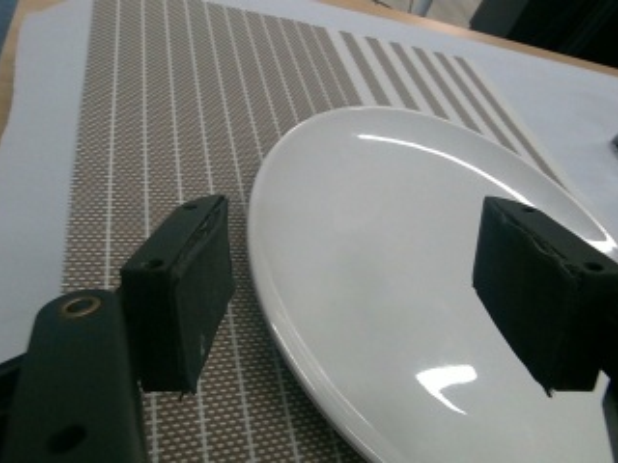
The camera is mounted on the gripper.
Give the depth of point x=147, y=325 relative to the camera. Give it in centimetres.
7 centimetres
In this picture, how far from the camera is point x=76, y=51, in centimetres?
21 centimetres
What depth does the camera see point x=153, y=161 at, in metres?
0.18 metres
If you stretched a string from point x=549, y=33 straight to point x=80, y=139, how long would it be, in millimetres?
1923 millimetres
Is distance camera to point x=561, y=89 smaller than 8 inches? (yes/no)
no
